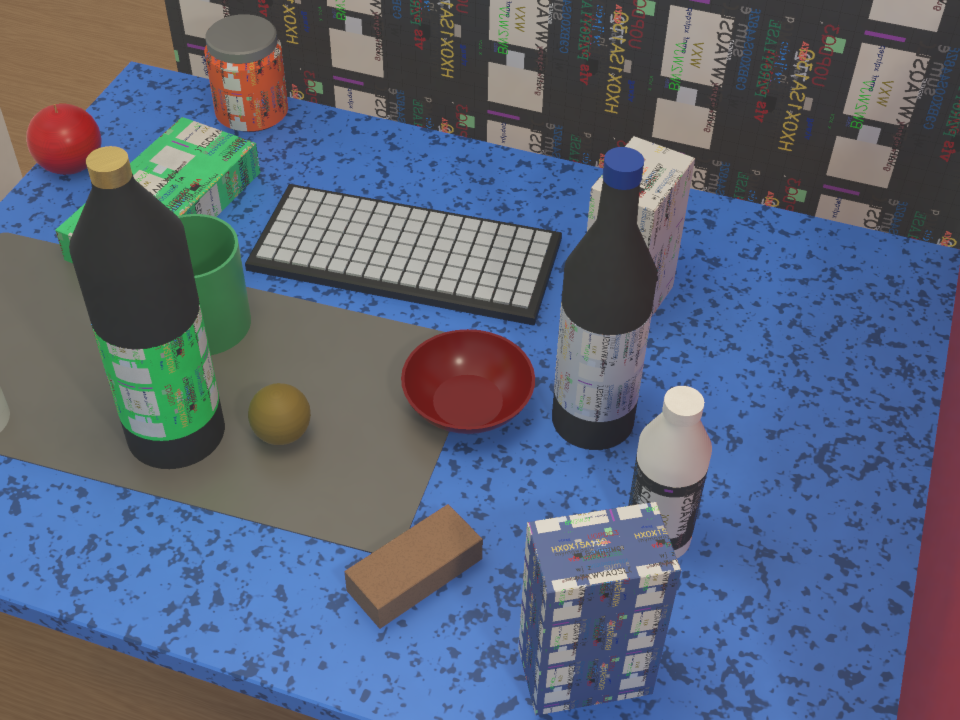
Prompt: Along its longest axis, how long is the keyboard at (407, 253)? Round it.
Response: Tip to tip, the keyboard at (407, 253) measures about 30cm.

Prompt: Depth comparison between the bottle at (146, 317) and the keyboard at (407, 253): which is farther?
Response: Of the bottle at (146, 317) and the keyboard at (407, 253), the one farther from the camera is the keyboard.

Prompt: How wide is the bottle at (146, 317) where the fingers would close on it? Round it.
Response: Measured across, the bottle at (146, 317) comes to 8cm.

